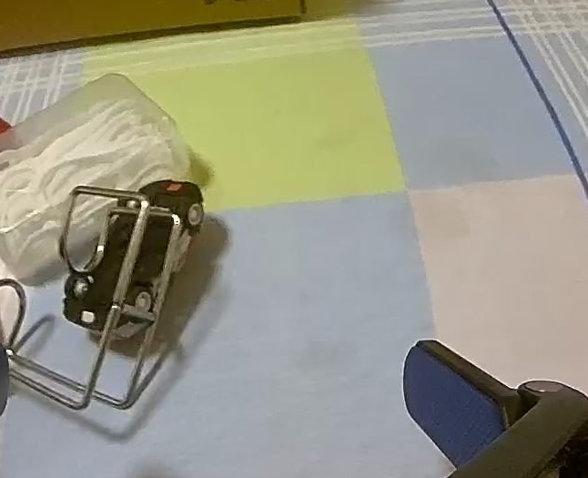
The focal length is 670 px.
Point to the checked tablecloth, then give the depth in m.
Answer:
[480,236], 0.249 m

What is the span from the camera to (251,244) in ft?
0.835

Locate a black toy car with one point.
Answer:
[135,256]

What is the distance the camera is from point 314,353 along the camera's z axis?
224 millimetres

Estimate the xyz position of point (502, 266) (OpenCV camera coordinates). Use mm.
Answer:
(76, 11, 240)

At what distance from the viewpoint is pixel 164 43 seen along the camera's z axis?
1.108ft

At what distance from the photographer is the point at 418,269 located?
242mm

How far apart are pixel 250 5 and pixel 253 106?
6.4 centimetres

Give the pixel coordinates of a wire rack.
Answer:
(79,348)

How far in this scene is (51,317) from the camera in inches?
9.41

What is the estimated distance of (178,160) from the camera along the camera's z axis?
0.262m

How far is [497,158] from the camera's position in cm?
27.1

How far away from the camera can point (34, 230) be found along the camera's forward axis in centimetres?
23.9

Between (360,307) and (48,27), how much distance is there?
224 millimetres

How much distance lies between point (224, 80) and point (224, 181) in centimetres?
6.5

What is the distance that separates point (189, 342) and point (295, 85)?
0.138m

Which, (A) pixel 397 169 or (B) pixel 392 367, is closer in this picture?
(B) pixel 392 367

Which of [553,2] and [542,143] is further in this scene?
[553,2]

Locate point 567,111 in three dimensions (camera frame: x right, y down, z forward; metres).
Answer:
(0.124, -0.055, 0.286)

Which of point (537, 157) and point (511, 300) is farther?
point (537, 157)
